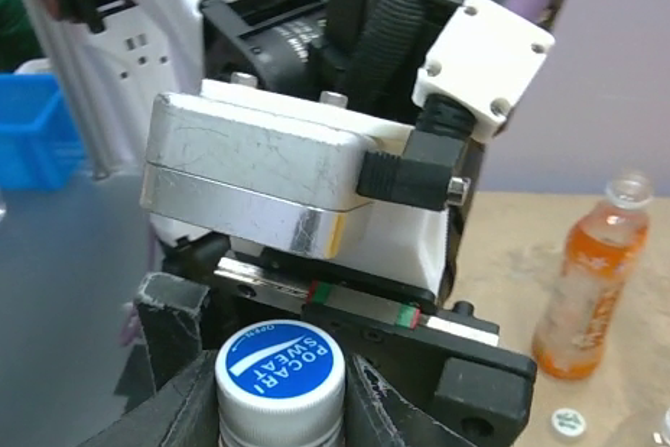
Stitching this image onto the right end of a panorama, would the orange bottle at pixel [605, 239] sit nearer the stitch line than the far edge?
No.
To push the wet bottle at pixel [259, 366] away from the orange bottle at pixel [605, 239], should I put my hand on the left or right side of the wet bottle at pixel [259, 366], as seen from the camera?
Right.
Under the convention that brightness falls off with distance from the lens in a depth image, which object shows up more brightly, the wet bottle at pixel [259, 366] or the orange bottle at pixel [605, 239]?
The wet bottle.
